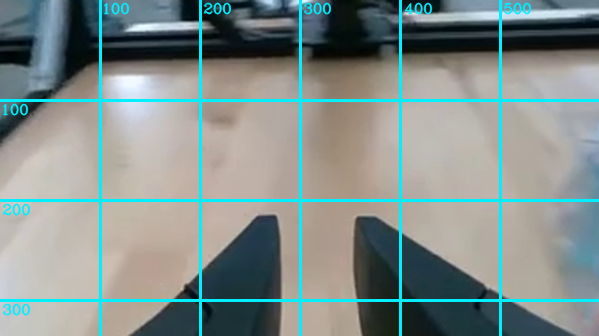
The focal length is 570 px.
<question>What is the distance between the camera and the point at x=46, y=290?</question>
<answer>36.2 cm</answer>
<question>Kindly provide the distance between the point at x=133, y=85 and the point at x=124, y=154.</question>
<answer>18.3 cm</answer>
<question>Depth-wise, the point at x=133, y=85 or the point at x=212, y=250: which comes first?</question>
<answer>the point at x=212, y=250</answer>
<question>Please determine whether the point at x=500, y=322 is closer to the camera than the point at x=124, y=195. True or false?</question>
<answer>true</answer>
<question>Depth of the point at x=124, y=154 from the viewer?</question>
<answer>52.2 cm</answer>
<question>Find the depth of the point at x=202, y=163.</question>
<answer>50.3 cm</answer>
